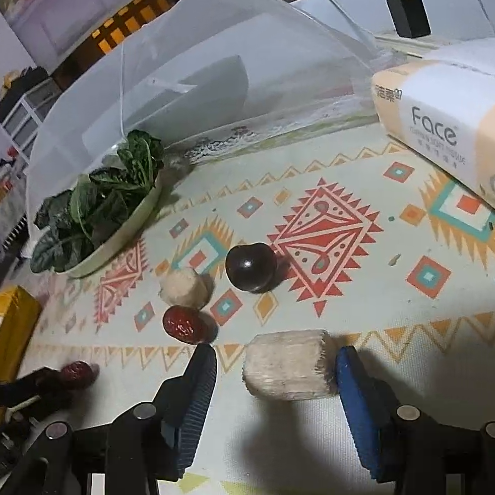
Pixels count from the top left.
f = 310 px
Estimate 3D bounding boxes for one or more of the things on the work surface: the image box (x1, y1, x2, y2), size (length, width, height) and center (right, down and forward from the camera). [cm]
- beige cylindrical root piece: [243, 330, 337, 400], [3.5, 2.4, 2.5], [2.0, 5.1, 11.9] cm
- dark round fruit: [225, 242, 278, 292], [2.7, 1.9, 2.4], [0.4, 1.3, 17.1] cm

